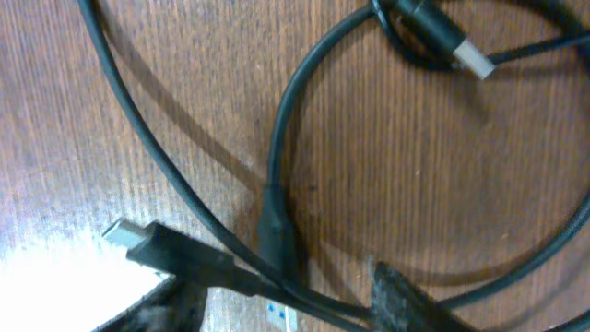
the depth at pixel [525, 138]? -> Roughly 103 mm.
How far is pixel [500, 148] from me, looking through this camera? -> It's roughly 103 mm from the lens.
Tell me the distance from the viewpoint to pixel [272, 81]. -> It's about 99 mm away.
